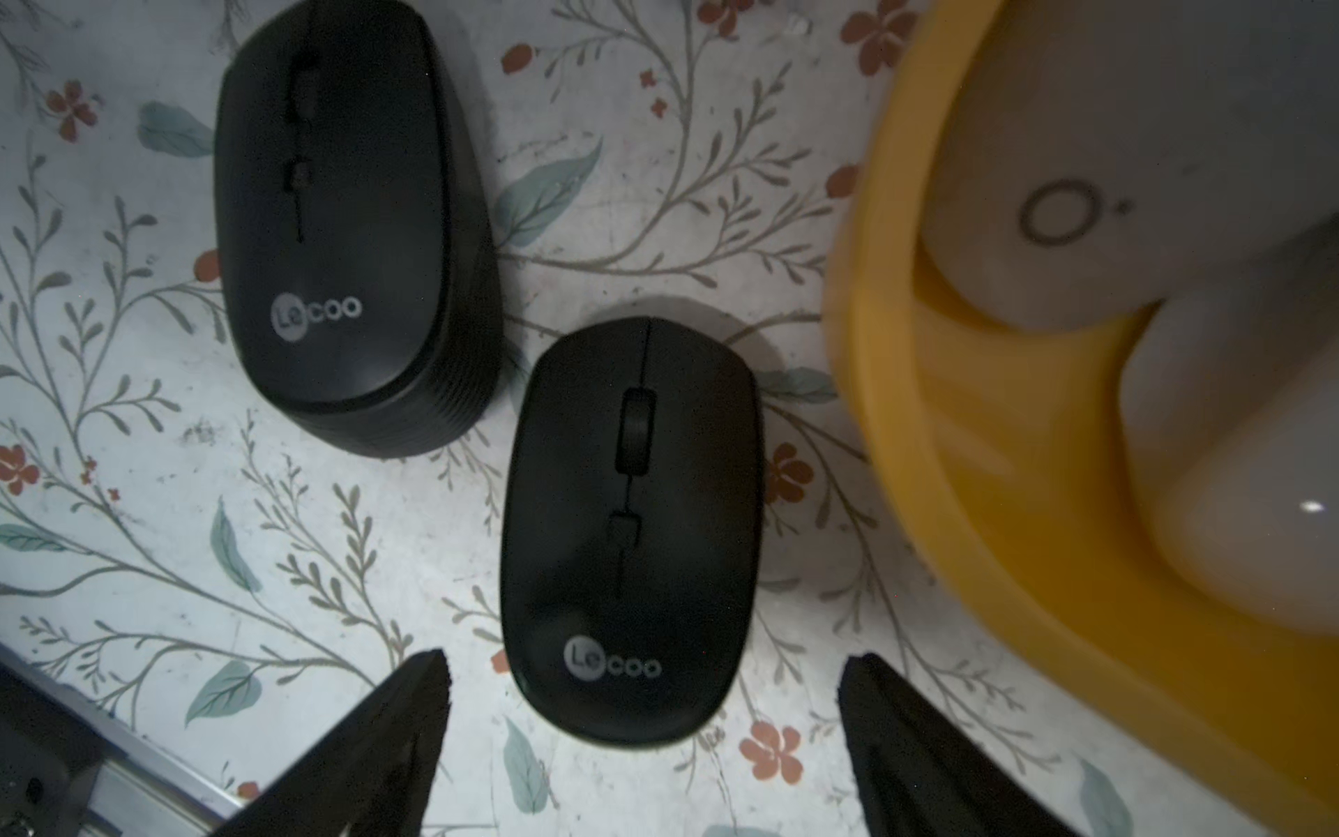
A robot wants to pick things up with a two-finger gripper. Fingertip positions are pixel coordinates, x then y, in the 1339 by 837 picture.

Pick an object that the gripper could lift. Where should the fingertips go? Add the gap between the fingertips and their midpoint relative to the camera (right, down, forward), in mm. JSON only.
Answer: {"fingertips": [[487, 495], [802, 532]], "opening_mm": 80, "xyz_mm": [-2, 24, 118]}

